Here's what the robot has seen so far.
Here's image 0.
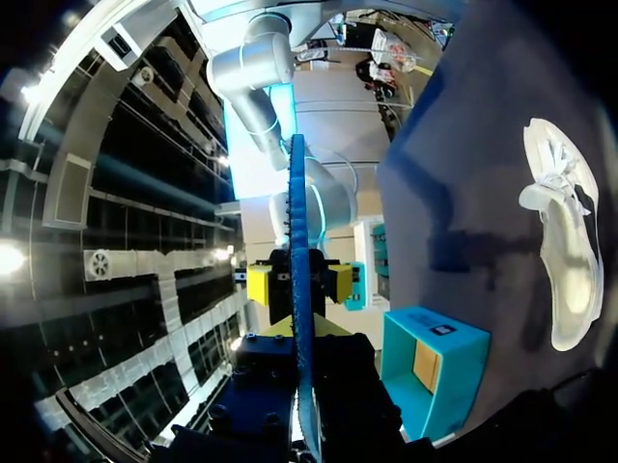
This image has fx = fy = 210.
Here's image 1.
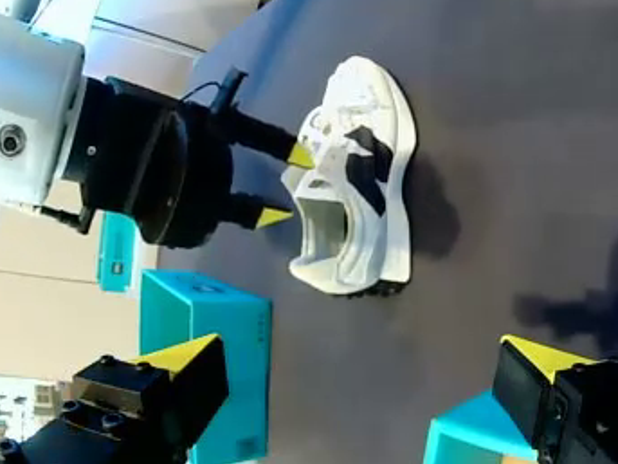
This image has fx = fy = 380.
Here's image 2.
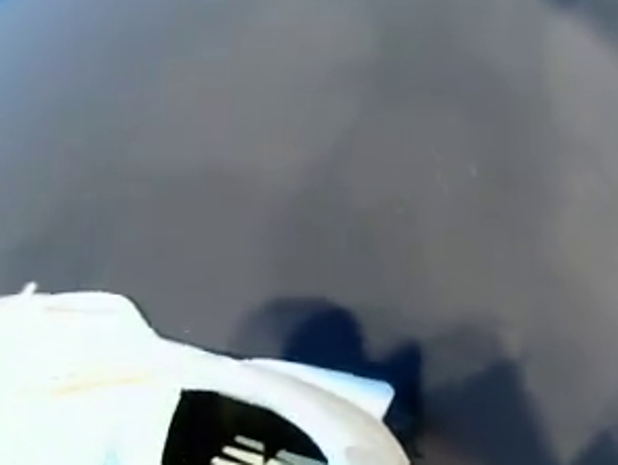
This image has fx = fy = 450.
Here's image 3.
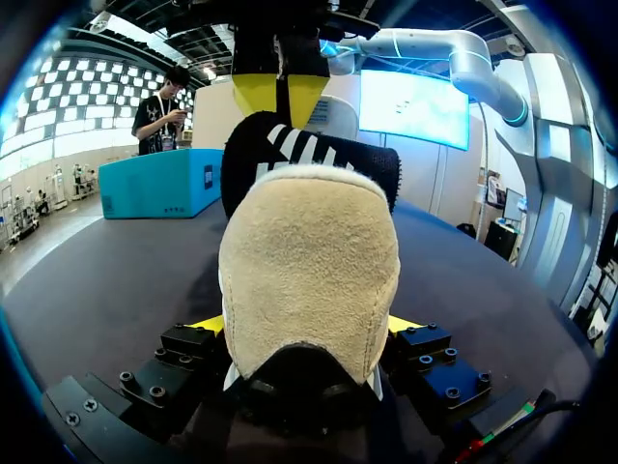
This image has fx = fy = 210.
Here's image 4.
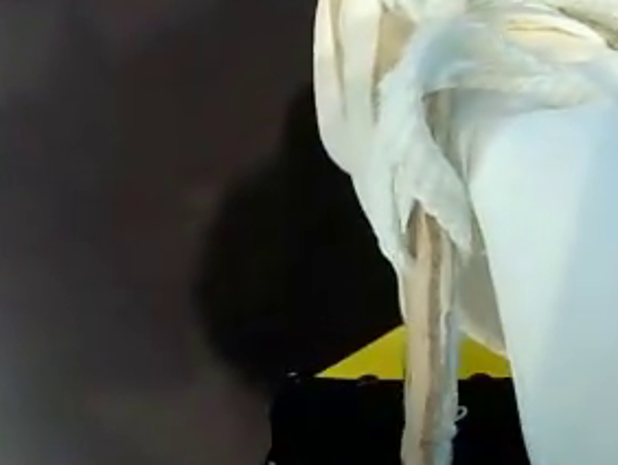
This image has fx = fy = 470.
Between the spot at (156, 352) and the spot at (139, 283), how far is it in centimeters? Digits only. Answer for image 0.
153
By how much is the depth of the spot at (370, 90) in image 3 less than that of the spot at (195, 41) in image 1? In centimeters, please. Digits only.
72
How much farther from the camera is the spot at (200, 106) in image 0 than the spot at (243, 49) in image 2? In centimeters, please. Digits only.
420
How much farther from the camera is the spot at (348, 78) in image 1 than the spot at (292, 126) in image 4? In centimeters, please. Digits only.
24
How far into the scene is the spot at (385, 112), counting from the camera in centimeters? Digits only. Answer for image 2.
26
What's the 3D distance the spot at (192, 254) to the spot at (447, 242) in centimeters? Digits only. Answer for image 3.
45
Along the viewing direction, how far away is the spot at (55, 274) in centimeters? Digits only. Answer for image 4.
20
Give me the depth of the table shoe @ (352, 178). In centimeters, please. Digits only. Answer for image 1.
38
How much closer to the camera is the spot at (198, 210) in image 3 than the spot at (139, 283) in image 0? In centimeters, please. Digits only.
258
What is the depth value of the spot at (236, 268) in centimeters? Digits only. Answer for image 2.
24
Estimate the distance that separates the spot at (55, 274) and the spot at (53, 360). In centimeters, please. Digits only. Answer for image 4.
5
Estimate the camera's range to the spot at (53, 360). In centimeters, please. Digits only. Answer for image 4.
21
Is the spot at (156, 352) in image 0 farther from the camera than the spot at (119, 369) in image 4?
Yes
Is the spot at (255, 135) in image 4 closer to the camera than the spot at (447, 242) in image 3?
Yes
